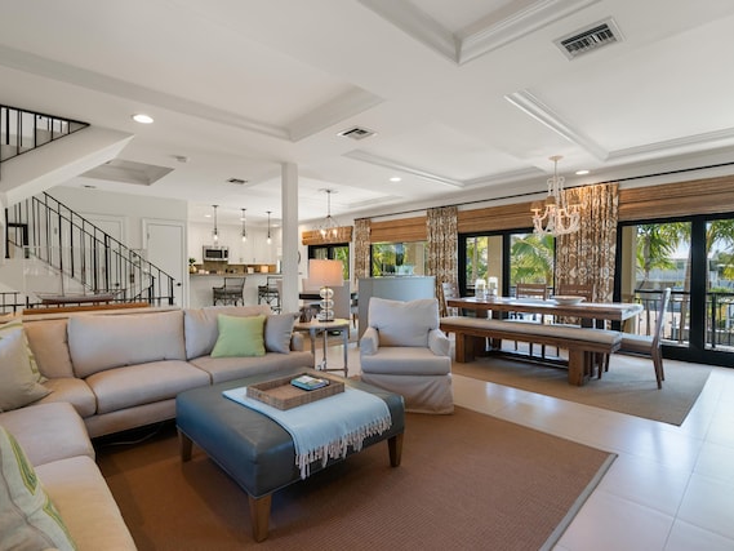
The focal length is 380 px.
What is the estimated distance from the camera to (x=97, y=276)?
6501 mm

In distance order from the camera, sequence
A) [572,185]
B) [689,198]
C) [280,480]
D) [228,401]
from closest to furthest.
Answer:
1. [280,480]
2. [228,401]
3. [689,198]
4. [572,185]

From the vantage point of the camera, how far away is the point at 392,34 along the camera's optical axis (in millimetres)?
2265

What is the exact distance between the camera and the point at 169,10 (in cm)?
219

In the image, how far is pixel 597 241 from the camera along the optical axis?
568cm

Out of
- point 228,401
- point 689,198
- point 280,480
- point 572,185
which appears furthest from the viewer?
point 572,185

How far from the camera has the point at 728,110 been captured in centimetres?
379

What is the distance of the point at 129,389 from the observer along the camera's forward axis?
250cm

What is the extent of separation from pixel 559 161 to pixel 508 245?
198 cm

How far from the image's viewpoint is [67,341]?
276 cm

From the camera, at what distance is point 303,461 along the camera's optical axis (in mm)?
1832

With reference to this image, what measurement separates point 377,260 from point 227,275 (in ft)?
12.5

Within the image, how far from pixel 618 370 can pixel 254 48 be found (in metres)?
5.18

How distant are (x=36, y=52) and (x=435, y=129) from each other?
350 centimetres

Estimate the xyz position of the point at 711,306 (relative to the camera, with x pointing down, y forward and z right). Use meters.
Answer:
(0.40, 5.04, 4.42)

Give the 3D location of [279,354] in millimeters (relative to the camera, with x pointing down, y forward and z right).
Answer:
(720, 3405, -809)

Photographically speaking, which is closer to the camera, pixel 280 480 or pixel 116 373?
pixel 280 480

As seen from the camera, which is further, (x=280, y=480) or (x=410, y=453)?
(x=410, y=453)

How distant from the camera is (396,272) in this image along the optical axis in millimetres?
8891

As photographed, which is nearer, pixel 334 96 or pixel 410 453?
pixel 410 453

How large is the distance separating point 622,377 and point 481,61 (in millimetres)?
3844

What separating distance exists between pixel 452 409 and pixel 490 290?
8.41 feet

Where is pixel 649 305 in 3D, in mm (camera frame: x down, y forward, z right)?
(420, 5501, 3984)
